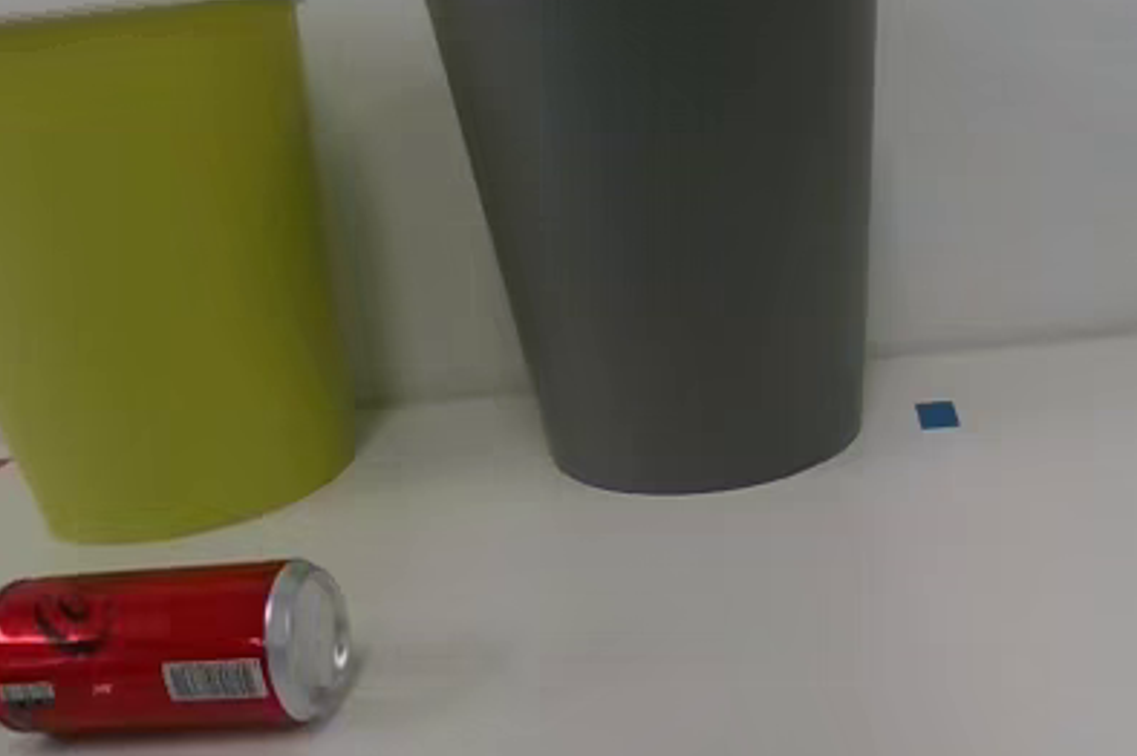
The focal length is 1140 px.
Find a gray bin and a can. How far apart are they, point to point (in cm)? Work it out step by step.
Gray bin: pixel (676, 186), depth ≈ 44.2 cm
Can: pixel (261, 639), depth ≈ 33.9 cm
Difference across the image ≈ 20.7 cm
Depth difference = 44.2 − 33.9 = 10.3 cm
Straight-line distance = √(difference across the image² + depth difference²) = √(20.7² + 10.3²) = 23.1 cm
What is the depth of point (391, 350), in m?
0.677
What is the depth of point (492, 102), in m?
0.450
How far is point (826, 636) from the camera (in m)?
0.382
